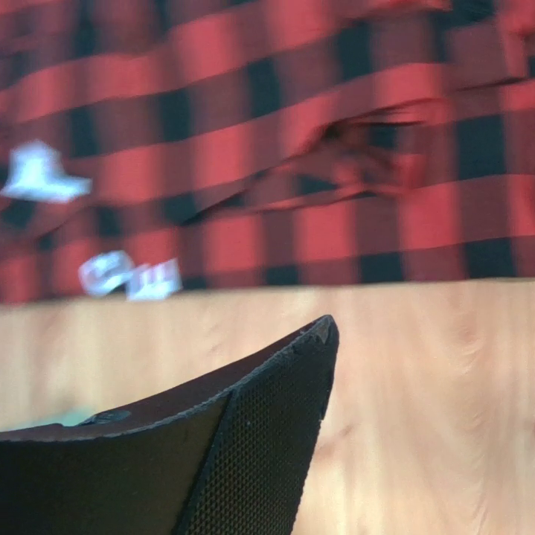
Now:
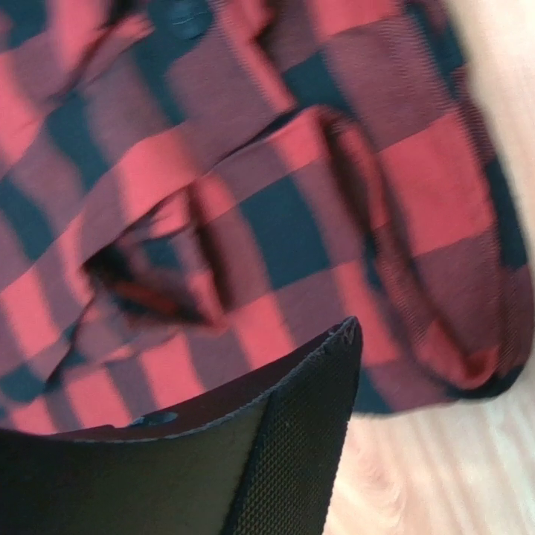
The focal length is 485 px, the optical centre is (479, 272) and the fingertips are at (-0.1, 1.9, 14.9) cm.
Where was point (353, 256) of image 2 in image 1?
[525, 171]
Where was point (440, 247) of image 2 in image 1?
out of view
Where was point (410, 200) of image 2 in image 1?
out of view
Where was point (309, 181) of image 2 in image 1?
[515, 120]
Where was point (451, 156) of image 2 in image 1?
out of view
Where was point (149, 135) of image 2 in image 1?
[419, 61]
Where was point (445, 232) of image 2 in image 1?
out of view
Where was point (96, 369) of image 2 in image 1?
[246, 214]
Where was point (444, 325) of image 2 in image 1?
out of view
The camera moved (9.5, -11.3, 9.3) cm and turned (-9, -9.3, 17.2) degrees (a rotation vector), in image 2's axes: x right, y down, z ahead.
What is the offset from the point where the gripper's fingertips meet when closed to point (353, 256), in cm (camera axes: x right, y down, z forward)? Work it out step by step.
Match in image 1: (525, 171)
Lens distortion: small
Corrected for the turn = (525, 171) rotated by (9, 9.3, -17.2) degrees = (563, 63)
Shift in x = 563 - 353 = 210 px
Pixels from centre = 563 - 479 = 84 px
Depth = (focal length * move right - pixels from centre * move ahead) / shift = (485 * 9.5 - 84 * 9.3) / 210 = (4607.5 - 781.2) / 210 = 3826.3 / 210 = 18.2 cm
Right of the camera = (x - centre x) * depth / focal length = (353 - 479) * 18.2 / 485 = -4.7 cm
Down from the camera = (y - centre y) * depth / focal length = (256 - 272) * 18.2 / 485 = -0.6 cm
Offset = (right, down, depth) - fingertips = (-4.7, -0.6, 18.2) - (-0.1, 1.9, 14.9) = (-4.6, -2.5, 3.3) cm
Would closing now pinch that exact spot? no
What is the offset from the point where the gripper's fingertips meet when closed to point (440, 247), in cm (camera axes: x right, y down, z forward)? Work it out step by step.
Match in image 1: out of view, so can't triangulate
Depth: about 16.6 cm
Right of the camera = (x - centre x) * depth / focal length = (440 - 479) * 16.6 / 485 = -1.3 cm
Down from the camera = (y - centre y) * depth / focal length = (247 - 272) * 16.6 / 485 = -0.9 cm
Offset = (right, down, depth) - fingertips = (-1.3, -0.9, 16.6) - (-0.1, 1.9, 14.9) = (-1.2, -2.8, 1.7) cm
Would closing now pinch that exact spot? no
